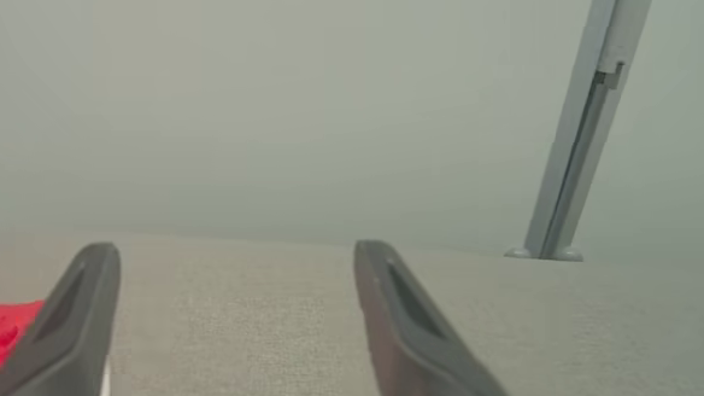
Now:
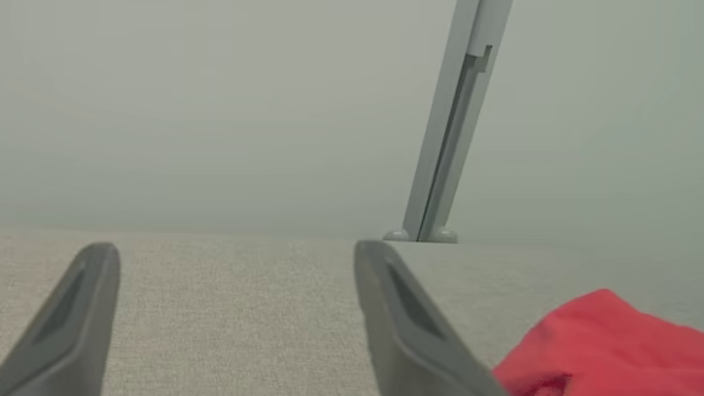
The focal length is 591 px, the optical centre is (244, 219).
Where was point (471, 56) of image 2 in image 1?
[602, 72]
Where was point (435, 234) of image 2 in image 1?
[559, 253]
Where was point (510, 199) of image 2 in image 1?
[642, 219]
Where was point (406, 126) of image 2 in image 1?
[531, 142]
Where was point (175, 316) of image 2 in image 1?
[322, 318]
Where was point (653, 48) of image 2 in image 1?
out of view
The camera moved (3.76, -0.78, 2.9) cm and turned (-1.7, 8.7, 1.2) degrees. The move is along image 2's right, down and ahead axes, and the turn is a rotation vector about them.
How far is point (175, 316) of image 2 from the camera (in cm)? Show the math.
Same point in image 1: (322, 318)
Lens distortion: small
With the camera's turn undone = (322, 318) rotated by (1.7, -8.7, -1.2) degrees = (234, 299)
Disparity in x = 234 - 175 = 59 px
Pixels from centre = 234 - 244 = -10 px
Depth = (focal length × move right - pixels from centre × move ahead) / disparity = (591 × 3.76 - (-10) × 2.9) / 59 = (2222.16 - (-29)) / 59 = 2251.16 / 59 = 38.2 cm
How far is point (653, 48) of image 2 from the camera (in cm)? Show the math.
Same point in image 1: out of view, so can't triangulate
Depth by eye ≈ 76.0 cm
